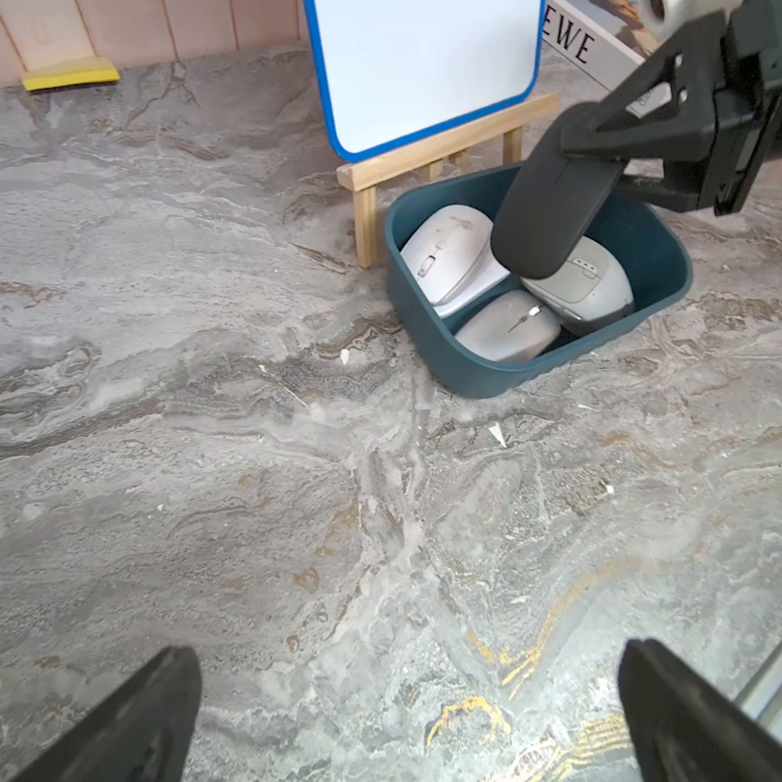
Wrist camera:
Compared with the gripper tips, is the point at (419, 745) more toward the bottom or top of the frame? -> The point at (419, 745) is closer to the bottom edge than the gripper tips.
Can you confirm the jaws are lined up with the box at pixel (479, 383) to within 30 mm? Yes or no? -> no
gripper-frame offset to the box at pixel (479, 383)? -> Shift 49 mm right, 44 mm down and 225 mm forward.
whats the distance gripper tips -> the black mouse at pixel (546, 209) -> About 261 mm straight-line.
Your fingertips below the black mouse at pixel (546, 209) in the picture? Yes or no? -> Yes.
